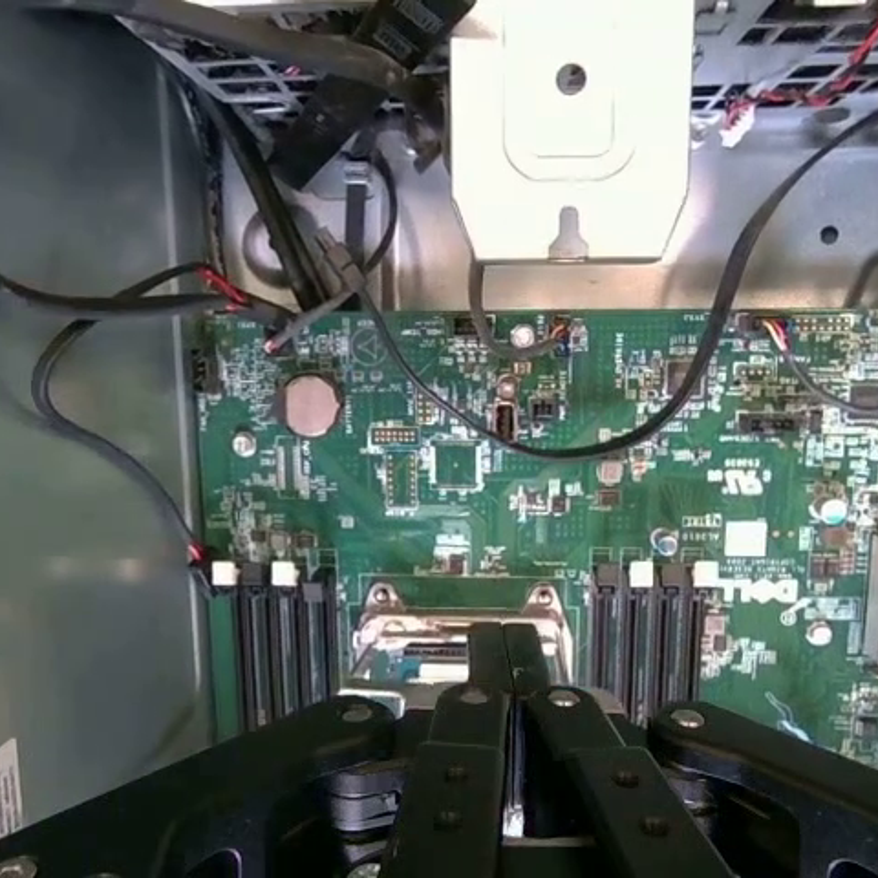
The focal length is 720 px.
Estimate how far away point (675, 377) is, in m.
0.235
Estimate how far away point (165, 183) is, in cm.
23.0
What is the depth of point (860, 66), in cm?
19.3
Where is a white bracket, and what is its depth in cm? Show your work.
Location: (569, 130)
Edges: (450, 131), (688, 131)
Size in the image = 688 - 450 = 238 px
Actual size: about 4.9 cm
Depth = focal length * actual size / size in the image = 720 * 4.9 / 238 = 14.8 cm
